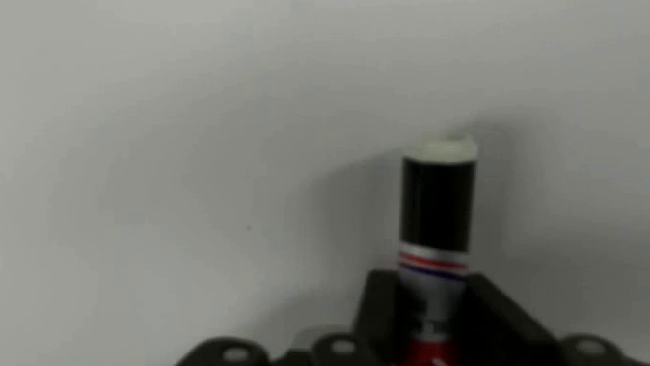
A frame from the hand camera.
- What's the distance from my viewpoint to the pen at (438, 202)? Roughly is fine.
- 0.16 meters
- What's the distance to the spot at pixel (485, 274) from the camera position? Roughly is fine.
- 0.18 meters
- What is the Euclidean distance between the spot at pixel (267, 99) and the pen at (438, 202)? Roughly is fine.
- 0.05 meters
